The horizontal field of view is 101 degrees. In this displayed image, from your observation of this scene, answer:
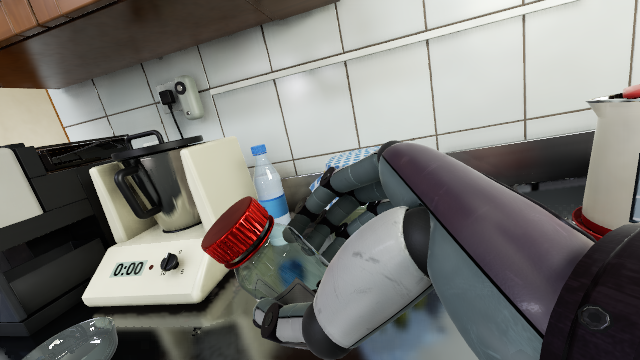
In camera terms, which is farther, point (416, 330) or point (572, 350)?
point (416, 330)

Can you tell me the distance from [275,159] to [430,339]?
60.9 cm

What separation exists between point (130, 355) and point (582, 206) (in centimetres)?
77.4

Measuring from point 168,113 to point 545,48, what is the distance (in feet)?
3.290

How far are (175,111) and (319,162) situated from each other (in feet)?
1.544

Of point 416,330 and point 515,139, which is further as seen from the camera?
point 515,139

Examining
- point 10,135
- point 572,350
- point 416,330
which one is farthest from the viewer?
point 10,135

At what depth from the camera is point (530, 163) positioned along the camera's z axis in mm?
648

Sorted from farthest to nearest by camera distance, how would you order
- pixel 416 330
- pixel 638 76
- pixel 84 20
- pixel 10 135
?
1. pixel 10 135
2. pixel 638 76
3. pixel 84 20
4. pixel 416 330

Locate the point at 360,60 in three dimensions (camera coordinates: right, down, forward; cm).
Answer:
(10.3, -30.4, 67.2)

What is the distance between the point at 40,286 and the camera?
50.5cm

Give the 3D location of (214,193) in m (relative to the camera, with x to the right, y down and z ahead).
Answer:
(-0.211, 0.027, 0.527)

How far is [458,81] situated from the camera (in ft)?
2.106

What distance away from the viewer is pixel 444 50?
2.065ft

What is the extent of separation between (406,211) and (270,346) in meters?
0.341

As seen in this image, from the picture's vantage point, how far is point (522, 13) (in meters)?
0.571

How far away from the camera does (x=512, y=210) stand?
2.56 inches

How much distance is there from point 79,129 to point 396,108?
105.5 cm

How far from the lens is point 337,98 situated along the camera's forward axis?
71.0 centimetres

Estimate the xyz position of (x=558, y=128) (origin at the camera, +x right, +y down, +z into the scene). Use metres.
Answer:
(0.567, -0.123, 0.628)

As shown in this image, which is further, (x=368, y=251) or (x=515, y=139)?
(x=515, y=139)

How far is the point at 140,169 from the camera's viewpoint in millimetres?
508

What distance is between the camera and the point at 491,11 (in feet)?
1.935
